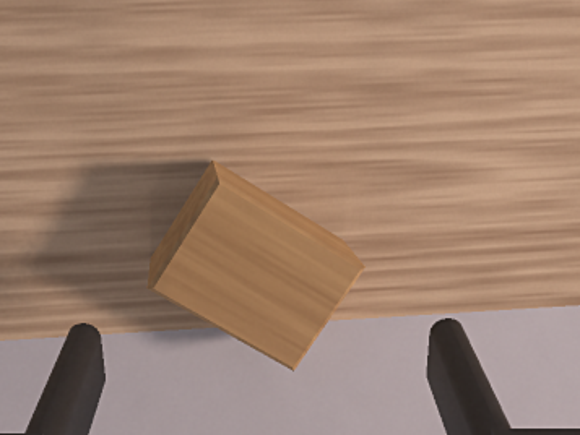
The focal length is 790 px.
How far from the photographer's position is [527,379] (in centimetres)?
27.1

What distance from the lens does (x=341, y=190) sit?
245mm

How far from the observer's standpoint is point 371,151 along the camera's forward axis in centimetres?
24.4

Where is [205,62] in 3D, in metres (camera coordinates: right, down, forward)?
(-0.025, -0.045, 0.231)

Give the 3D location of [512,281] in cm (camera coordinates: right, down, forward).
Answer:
(7.2, 2.1, 26.1)

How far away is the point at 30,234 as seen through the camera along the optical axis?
0.235 meters

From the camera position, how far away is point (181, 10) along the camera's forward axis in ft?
0.743

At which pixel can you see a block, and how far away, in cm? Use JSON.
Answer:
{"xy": [252, 267], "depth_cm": 21.4}

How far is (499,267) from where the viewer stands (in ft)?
0.849

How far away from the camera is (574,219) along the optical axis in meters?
0.259

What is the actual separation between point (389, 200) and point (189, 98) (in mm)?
70

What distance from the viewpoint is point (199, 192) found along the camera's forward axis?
224 millimetres
